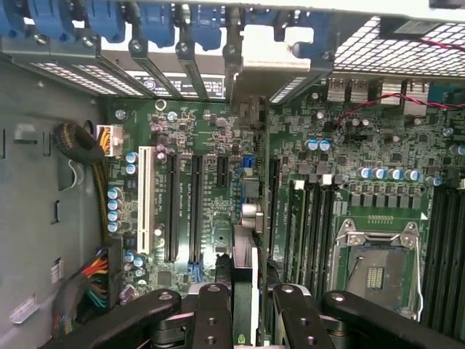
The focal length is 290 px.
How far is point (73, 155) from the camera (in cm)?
17.2
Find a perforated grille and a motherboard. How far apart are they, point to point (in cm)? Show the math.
Perforated grille: at (364, 52), depth: about 15.7 cm
Motherboard: at (347, 185), depth: about 23.9 cm
Gap in the image plane: about 7.9 cm
Depth gap = 23.9 - 15.7 = 8.2 cm
Total distance = sqrt(gap in the image plane^2 + depth gap^2) = sqrt(7.9^2 + 8.2^2) = 11.4 cm
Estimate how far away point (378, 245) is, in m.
0.244
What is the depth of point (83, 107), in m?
0.205
